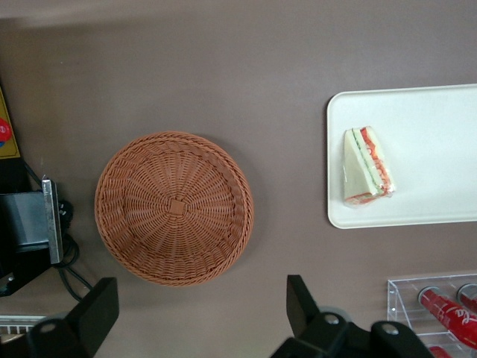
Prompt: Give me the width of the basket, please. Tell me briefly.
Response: Side to side, the width of the basket is about 29.2 centimetres.

